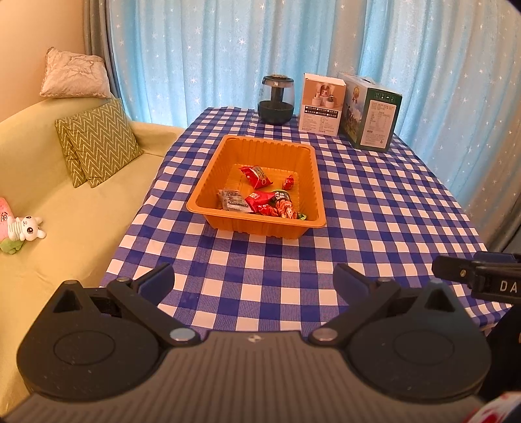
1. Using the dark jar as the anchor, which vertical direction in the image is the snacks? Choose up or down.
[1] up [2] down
2
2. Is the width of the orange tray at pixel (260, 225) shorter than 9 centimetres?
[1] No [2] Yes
1
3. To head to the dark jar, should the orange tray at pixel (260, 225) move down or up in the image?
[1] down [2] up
2
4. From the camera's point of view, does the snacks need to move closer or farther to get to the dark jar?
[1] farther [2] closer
1
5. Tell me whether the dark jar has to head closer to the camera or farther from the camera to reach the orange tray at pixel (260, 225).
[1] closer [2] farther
1
